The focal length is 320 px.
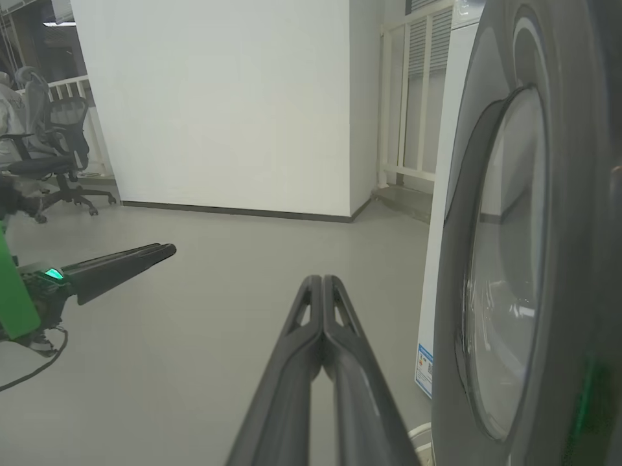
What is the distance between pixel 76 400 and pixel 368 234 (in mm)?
1468

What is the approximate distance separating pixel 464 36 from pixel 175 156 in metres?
2.044

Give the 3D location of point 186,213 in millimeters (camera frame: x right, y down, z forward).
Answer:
(-910, -138, 2339)

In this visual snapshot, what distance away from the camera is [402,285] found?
126.9 cm

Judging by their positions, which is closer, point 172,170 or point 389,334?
point 389,334

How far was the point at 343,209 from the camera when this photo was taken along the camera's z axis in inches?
77.05

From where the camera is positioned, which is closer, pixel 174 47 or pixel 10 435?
pixel 10 435

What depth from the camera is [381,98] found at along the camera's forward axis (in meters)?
2.128

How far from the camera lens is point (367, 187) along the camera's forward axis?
7.117 ft

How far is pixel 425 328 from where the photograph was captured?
0.645m

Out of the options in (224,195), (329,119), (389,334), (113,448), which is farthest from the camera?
(224,195)

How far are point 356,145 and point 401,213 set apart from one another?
0.544 m

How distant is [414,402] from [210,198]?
1844 millimetres

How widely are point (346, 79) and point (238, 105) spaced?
652 millimetres

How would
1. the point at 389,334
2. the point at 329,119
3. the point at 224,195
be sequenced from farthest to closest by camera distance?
the point at 224,195
the point at 329,119
the point at 389,334

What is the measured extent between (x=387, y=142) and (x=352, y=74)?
0.580m

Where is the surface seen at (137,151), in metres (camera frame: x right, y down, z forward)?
(-1.191, -0.554, 2.205)

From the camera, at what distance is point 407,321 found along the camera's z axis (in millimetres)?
1026

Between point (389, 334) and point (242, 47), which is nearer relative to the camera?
point (389, 334)

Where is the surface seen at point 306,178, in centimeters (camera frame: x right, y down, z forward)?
(-3.3, -33.1, 196.5)

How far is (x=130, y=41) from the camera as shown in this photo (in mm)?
1974

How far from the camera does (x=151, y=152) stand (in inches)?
85.72

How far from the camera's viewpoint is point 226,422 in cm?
67.4
